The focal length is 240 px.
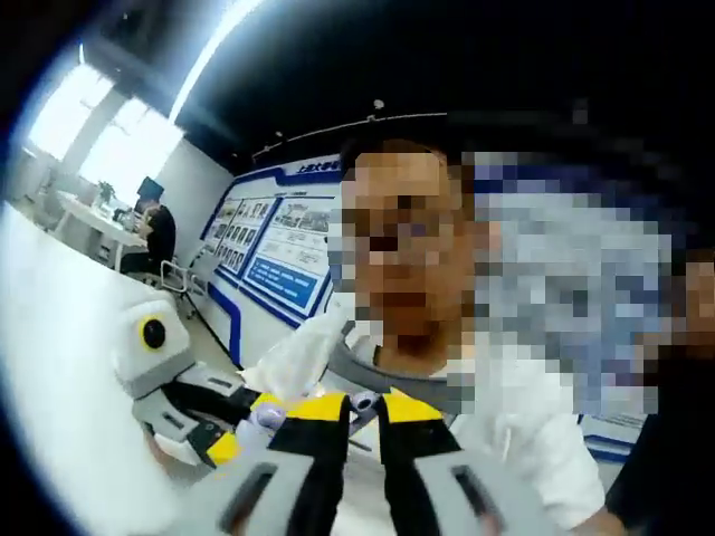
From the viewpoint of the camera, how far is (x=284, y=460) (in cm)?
5.4

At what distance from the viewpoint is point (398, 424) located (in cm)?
8.1

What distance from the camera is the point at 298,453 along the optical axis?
60 mm

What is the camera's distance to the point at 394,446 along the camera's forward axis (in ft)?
0.221

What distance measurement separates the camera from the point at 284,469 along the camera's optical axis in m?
0.050

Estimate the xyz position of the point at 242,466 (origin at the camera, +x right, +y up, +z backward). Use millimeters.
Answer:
(-35, -53, -46)

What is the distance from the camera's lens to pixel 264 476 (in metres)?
0.046

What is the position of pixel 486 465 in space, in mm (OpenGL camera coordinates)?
(38, -55, -48)

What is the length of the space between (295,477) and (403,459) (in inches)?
1.35

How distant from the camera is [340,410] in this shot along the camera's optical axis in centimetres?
9.0

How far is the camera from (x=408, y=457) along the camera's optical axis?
6.0cm

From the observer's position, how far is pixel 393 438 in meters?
0.073

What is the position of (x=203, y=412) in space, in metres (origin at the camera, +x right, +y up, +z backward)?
(-0.133, -0.108, -0.142)
